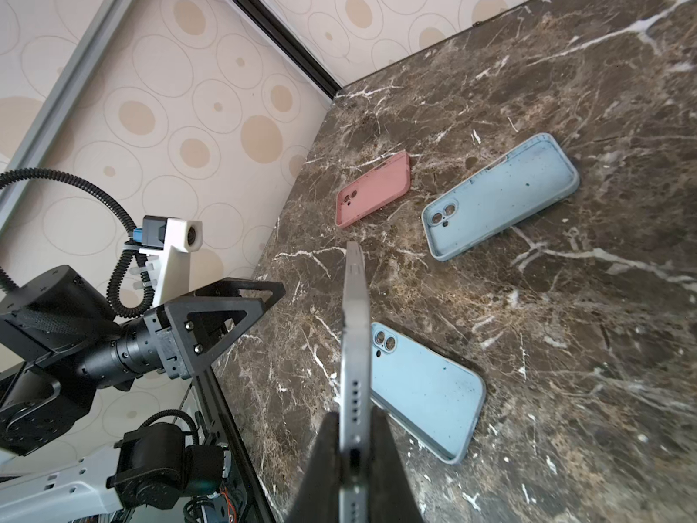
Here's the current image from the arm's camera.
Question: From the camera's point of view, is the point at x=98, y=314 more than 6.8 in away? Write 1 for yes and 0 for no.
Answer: 1

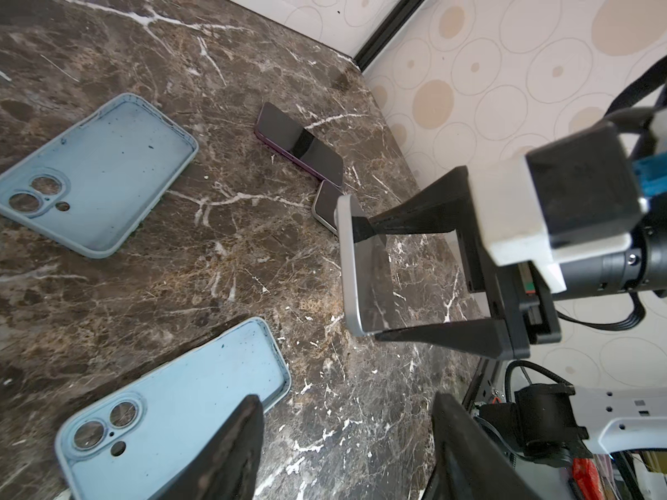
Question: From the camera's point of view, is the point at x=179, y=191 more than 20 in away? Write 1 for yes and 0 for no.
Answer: 0

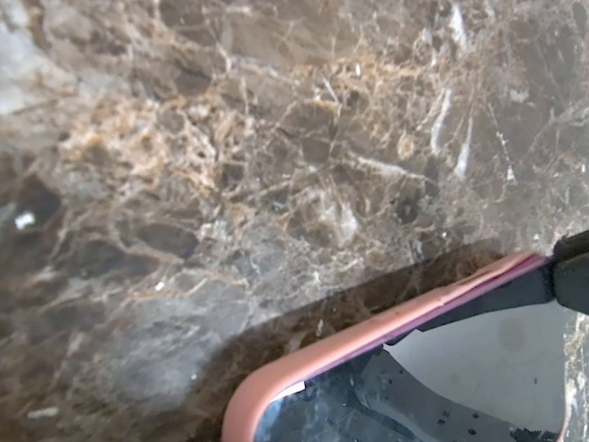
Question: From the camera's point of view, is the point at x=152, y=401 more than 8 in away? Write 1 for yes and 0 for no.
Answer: 0

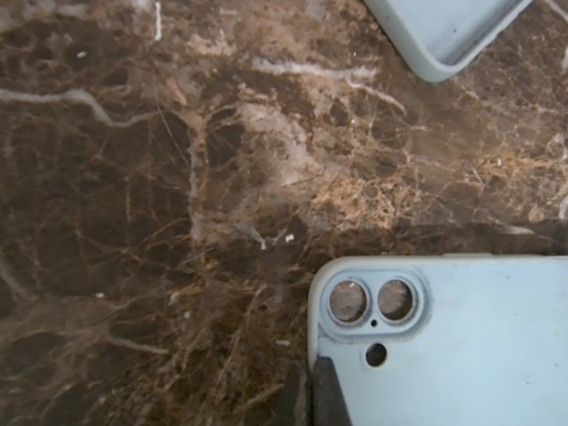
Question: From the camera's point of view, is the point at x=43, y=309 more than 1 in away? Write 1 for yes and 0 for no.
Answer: 1

